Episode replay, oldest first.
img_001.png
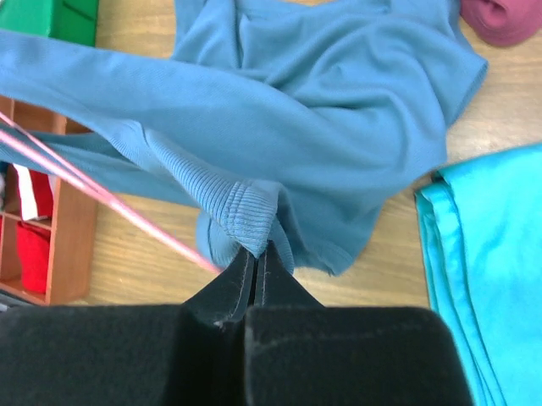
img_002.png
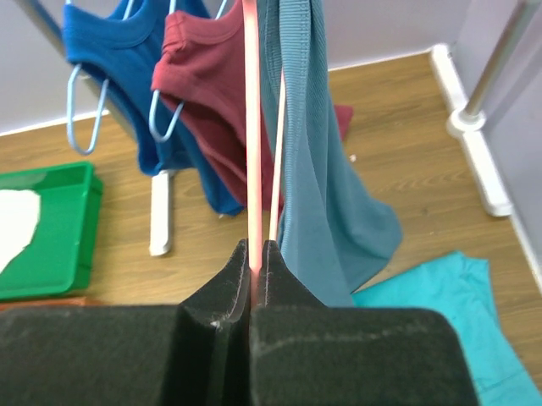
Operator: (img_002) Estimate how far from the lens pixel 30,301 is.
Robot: 0.555 metres
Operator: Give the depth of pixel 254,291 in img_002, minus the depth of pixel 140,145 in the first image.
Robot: -0.080 metres
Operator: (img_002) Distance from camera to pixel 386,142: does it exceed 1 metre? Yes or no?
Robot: No
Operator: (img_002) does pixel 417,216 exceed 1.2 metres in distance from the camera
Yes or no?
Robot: No
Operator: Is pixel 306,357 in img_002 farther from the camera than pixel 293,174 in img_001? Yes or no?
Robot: No
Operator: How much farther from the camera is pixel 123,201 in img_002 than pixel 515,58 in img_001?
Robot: 0.424 metres
